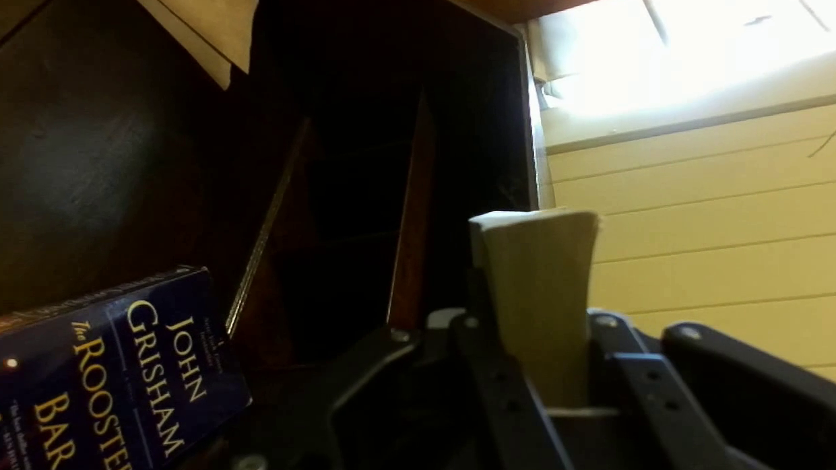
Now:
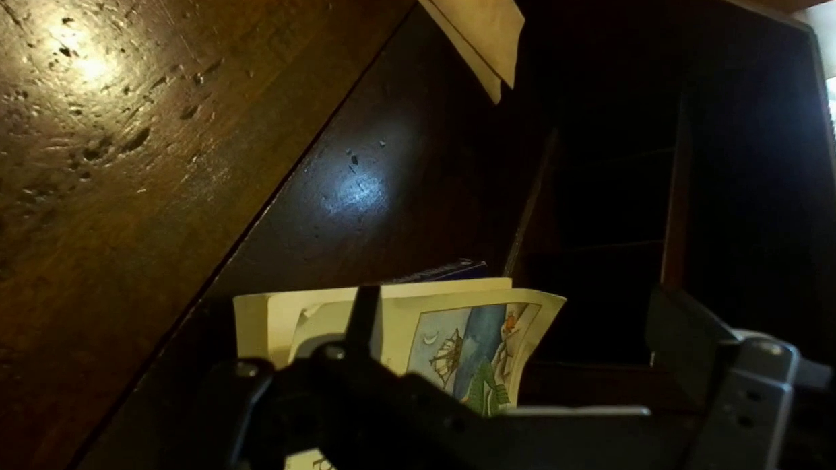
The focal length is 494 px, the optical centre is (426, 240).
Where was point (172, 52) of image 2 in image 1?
out of view
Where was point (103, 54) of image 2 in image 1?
out of view
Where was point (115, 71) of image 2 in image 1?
out of view
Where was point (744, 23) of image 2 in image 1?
[466, 24]
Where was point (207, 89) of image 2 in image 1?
out of view
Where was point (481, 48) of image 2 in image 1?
[199, 26]
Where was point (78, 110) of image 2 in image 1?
out of view
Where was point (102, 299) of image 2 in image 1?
out of view
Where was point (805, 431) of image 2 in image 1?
on the gripper
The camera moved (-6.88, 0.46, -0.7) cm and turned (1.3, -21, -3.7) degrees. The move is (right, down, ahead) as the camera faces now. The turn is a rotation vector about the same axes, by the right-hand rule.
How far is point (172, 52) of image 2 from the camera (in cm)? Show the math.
Match in image 1: out of view, so can't triangulate
Estimated depth ~ 24.3 cm
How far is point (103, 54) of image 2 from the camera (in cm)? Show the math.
Match in image 1: out of view, so can't triangulate
Estimated depth ~ 21.9 cm
